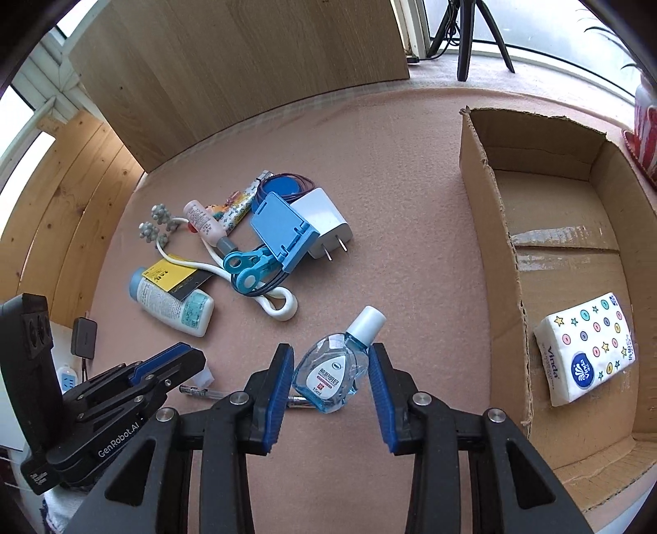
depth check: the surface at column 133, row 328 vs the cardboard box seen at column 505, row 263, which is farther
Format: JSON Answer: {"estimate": "surface at column 133, row 328"}
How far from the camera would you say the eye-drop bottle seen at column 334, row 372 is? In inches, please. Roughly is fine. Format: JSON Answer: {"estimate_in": 4}
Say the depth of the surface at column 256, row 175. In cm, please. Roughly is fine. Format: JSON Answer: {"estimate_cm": 26}
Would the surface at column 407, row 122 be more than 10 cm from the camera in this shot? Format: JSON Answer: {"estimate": true}
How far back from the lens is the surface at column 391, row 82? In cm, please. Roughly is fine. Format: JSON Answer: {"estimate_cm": 27}
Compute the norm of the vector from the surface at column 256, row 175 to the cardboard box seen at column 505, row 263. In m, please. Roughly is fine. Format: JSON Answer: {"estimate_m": 0.26}
